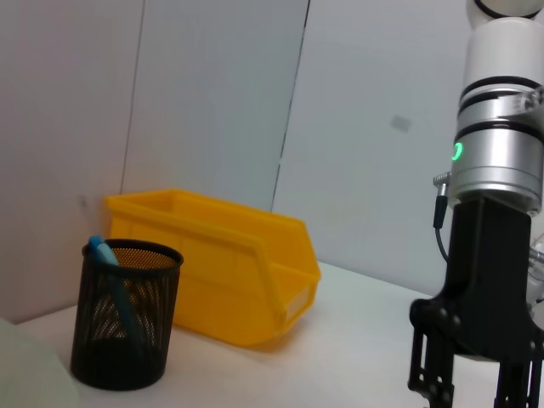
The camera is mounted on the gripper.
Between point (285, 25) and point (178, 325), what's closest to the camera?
Of point (285, 25) and point (178, 325), the one in front from the camera's view is point (178, 325).
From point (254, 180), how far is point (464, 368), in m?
Measured point to point, point (254, 180) and point (464, 368) are 0.443 m apart.
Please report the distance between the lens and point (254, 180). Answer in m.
Point (254, 180) has a depth from the camera of 0.880 m.
